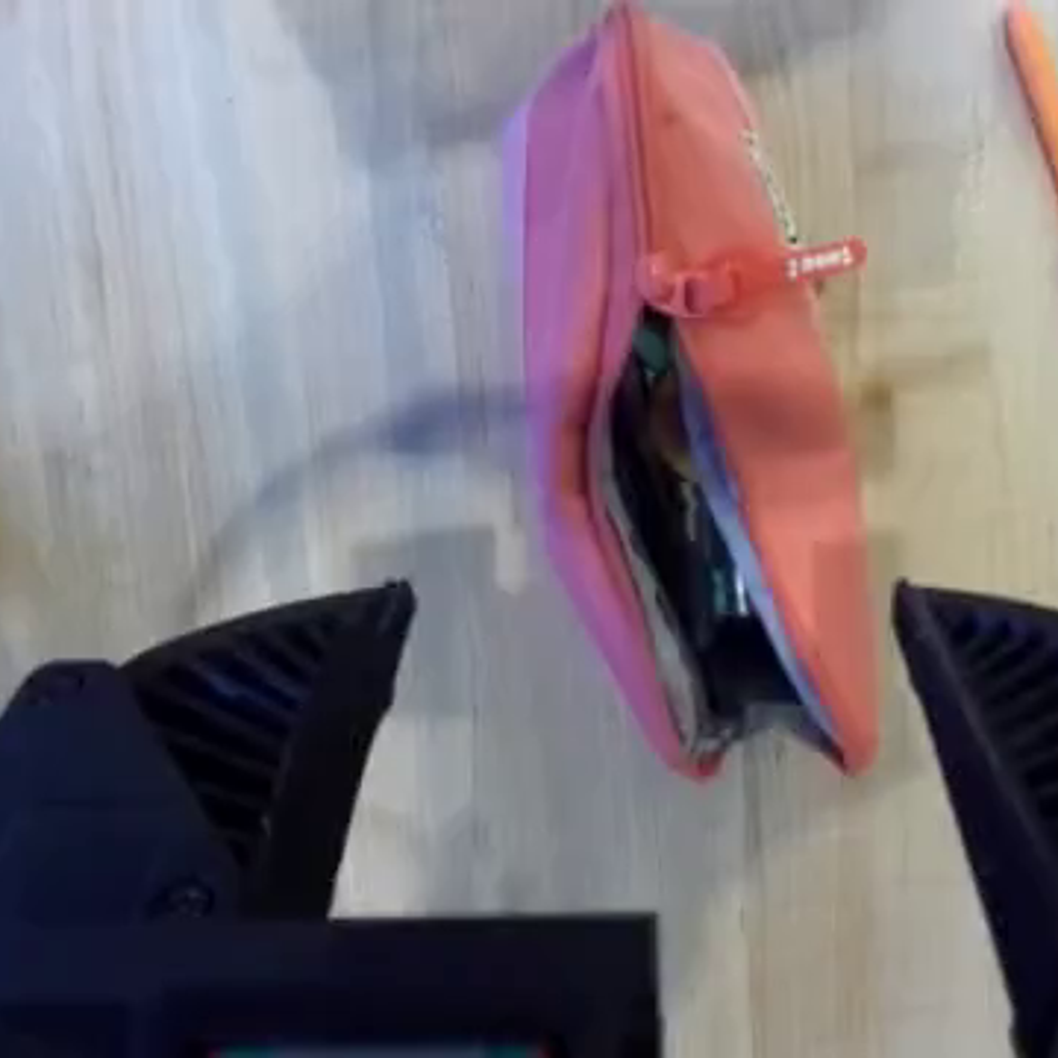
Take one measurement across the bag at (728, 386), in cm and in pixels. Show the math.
Physical span ≈ 8.7 cm
Endpoints: (531, 401), (836, 379)
Apparent span = √((836 − 531)² + (401 − 379)²) = 306 px
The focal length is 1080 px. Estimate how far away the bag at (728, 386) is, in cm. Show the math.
Depth = focal length × physical span ÷ apparent span = 1080 × 8.7 ÷ 306 = 30.7 cm
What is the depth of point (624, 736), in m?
0.385
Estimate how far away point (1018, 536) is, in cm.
38.2
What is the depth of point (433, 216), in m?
0.351
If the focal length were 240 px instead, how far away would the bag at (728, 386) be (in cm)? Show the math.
Depth = focal length × physical span ÷ apparent span = 240 × 8.7 ÷ 306 = 6.8 cm
